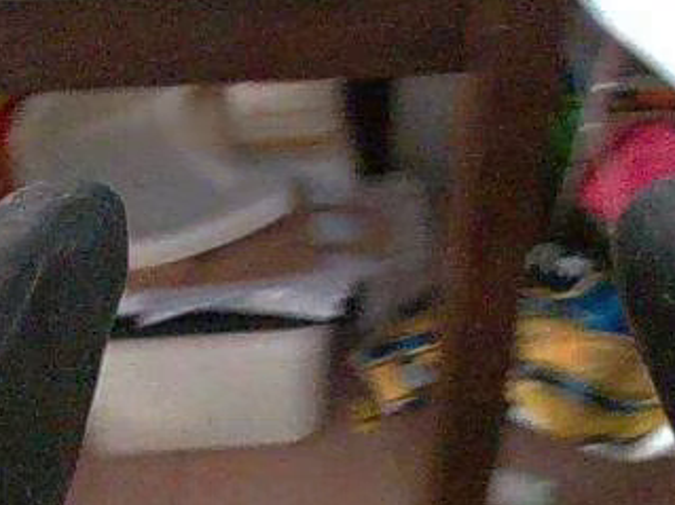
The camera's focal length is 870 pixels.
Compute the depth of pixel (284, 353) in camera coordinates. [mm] approximately 993 mm
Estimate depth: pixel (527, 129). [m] approximately 0.594 m
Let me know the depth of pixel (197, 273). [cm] approximately 96.5 cm
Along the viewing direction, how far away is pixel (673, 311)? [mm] approximately 87 mm
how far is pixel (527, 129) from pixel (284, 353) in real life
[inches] approximately 19.1 in
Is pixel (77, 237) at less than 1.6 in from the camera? no
